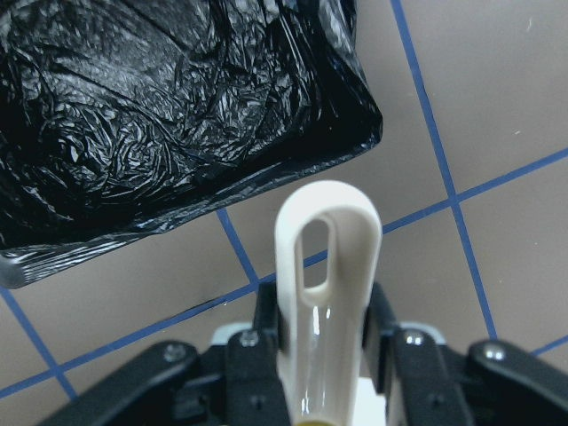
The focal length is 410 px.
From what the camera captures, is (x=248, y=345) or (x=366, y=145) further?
(x=366, y=145)

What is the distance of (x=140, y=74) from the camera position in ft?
1.322

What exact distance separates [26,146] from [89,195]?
73 mm

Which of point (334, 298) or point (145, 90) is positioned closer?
point (334, 298)

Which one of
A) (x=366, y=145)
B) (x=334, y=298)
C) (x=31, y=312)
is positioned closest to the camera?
(x=334, y=298)

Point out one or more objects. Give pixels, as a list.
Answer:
- dustpan handle (325, 267)

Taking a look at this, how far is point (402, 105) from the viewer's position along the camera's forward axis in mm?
447

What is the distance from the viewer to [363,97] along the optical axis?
0.366m

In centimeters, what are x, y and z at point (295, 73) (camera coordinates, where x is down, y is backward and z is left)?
(-14.0, -41.4, -0.8)

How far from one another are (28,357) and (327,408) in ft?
1.393

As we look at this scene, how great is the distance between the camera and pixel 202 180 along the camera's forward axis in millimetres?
423

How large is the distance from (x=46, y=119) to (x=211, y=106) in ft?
0.526

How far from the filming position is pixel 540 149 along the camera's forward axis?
48.3 centimetres

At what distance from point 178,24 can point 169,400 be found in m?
0.380

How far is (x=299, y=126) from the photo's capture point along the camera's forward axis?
0.427 metres

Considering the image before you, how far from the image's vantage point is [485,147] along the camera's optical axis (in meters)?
0.466

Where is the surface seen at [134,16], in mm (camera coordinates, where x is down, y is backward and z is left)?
(-185, -388, 145)

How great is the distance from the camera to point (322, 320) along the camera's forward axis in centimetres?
16.0
